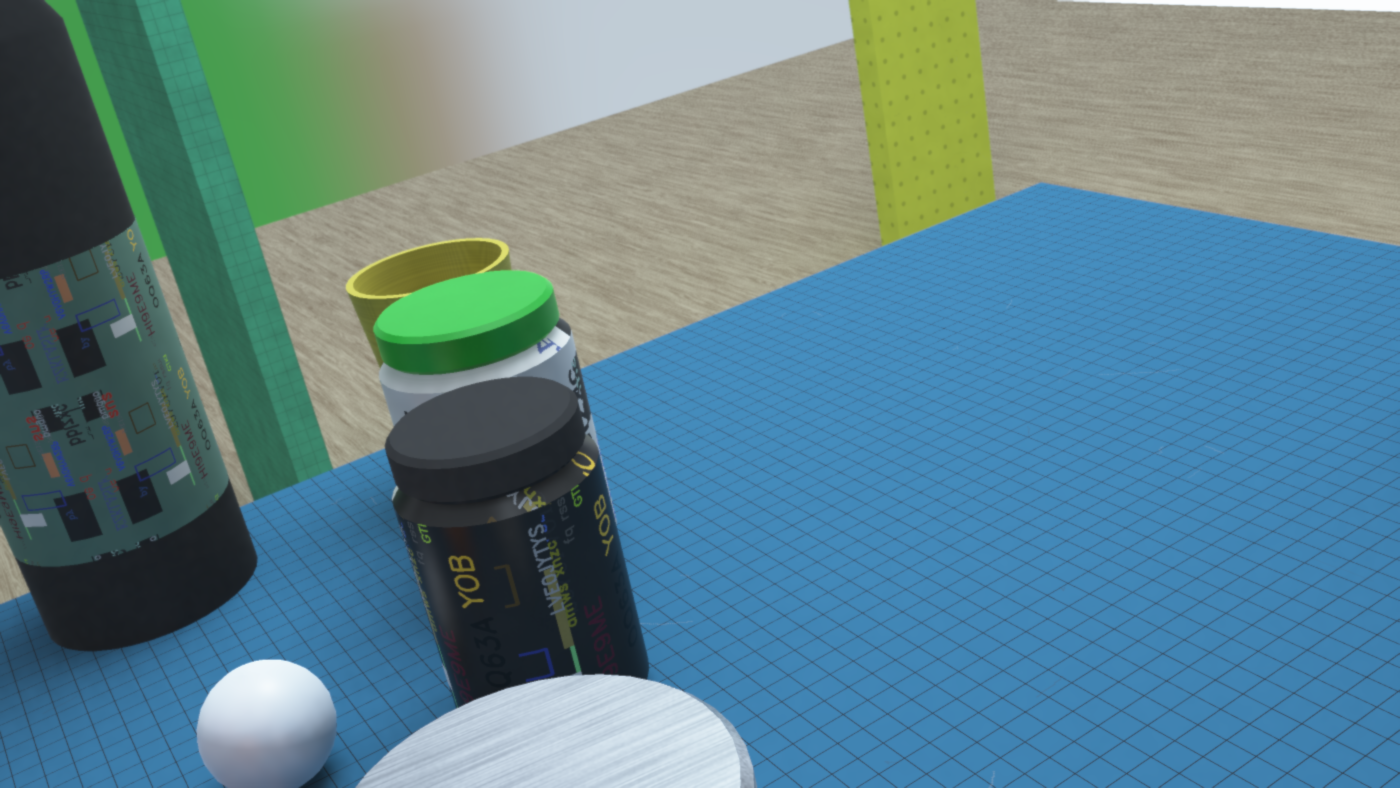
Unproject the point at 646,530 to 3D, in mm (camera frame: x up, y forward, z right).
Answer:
(-55, 563, -22)

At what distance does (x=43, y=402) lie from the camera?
0.513m

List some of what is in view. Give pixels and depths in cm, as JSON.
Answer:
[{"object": "ball", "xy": [266, 726], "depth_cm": 42.6}]

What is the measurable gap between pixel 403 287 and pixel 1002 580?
0.299 meters

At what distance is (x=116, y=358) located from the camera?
20.59 inches

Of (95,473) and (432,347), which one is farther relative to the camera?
(95,473)

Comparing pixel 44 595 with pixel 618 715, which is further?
pixel 44 595

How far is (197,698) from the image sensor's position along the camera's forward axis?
510mm

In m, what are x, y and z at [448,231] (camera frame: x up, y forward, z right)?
(0.515, 4.410, -0.796)

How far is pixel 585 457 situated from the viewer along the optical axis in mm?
427

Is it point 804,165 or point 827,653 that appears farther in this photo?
point 804,165

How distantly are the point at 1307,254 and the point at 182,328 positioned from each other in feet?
12.276

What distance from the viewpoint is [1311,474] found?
0.510 m

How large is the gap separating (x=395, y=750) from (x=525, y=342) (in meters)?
0.256

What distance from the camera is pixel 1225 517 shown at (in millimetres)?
494

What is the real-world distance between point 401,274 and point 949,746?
1.106ft

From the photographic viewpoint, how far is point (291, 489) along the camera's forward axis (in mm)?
664

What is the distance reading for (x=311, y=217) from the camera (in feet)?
16.129
